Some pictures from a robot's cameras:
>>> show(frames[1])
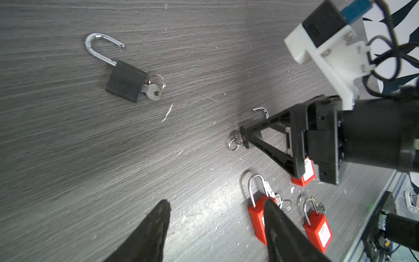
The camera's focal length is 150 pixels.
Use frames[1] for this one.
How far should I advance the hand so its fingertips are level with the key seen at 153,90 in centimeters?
about 9.8 cm
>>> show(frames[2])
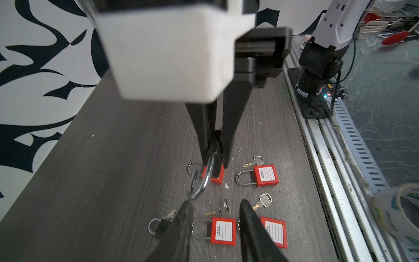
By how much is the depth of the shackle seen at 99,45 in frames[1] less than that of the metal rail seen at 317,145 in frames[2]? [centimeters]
21.6 cm
